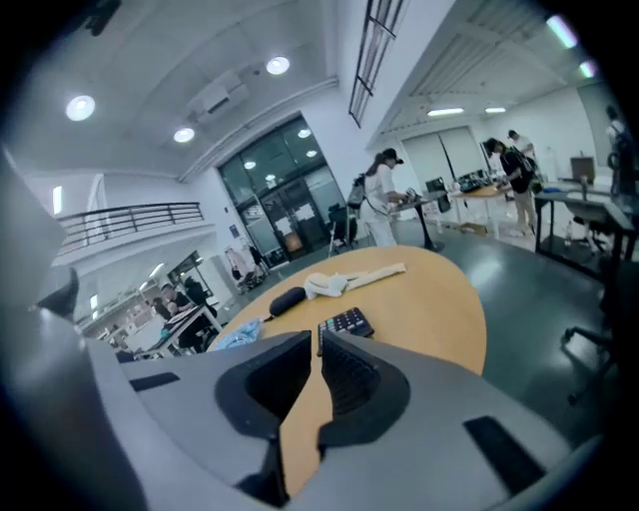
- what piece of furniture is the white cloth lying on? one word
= Table
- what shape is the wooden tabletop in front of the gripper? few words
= Round with a curved edge
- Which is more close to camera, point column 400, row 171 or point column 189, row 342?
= point column 189, row 342
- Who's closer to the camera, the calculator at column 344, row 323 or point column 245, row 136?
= calculator at column 344, row 323
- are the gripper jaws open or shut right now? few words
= Open, with a gap between
